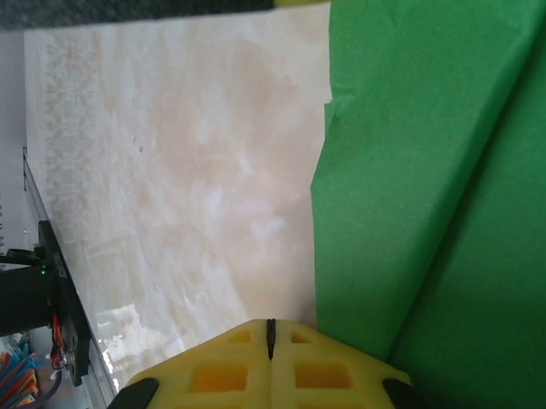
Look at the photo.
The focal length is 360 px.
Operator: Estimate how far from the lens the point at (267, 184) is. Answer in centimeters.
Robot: Around 10.1 centimeters
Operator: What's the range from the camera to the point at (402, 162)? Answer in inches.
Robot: Around 2.5 inches
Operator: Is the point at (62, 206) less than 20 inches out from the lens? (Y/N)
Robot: Y
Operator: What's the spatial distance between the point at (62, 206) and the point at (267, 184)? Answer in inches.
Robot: Around 12.5 inches
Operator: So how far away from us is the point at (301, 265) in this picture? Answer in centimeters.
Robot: Around 9.3 centimeters
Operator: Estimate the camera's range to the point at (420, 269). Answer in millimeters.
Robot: Around 64 millimeters
